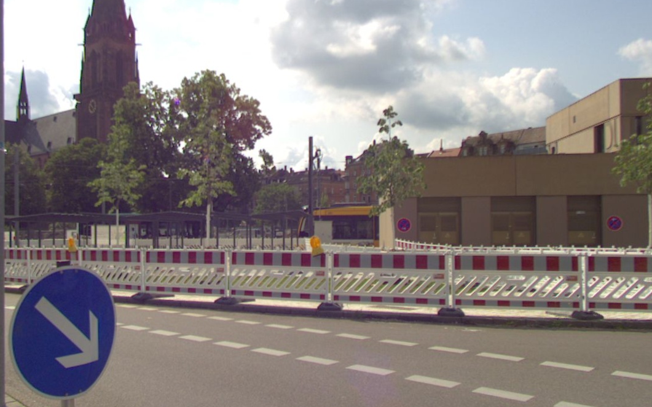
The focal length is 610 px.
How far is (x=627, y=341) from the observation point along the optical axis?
9126 millimetres

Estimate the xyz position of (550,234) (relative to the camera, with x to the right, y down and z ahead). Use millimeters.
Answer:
(9141, 1258, 27068)

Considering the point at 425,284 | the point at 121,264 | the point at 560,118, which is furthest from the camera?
the point at 560,118

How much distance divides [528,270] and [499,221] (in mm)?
16824

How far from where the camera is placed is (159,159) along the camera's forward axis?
72229mm

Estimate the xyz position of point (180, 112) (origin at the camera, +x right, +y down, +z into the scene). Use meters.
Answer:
(-17.15, -10.49, 70.95)

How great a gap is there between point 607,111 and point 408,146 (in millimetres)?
12392

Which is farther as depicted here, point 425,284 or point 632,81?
point 632,81

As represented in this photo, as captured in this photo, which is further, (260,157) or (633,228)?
(260,157)

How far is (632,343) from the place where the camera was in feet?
29.5

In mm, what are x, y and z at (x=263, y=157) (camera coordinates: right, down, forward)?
(-7654, -5385, 73936)

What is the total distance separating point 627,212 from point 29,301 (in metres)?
23.4

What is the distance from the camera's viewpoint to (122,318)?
10.6m

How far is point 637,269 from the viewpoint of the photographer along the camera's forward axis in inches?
434

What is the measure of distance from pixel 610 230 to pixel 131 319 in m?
22.0

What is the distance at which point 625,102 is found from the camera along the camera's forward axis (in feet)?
89.5

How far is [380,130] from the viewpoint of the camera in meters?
20.7

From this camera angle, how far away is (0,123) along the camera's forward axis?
352cm

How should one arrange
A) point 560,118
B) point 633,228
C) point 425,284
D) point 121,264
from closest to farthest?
point 121,264 < point 425,284 < point 633,228 < point 560,118

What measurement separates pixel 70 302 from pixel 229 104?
2378 inches

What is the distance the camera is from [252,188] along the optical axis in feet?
238

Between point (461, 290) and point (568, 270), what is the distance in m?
6.81

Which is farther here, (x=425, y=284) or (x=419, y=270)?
(x=425, y=284)
